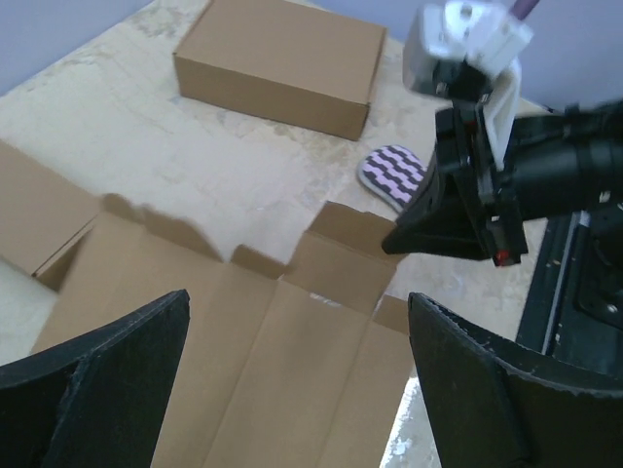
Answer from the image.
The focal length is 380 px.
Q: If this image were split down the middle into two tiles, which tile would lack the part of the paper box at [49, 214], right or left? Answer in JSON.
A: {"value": "right"}
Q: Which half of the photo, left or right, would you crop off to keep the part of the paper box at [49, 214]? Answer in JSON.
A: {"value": "right"}
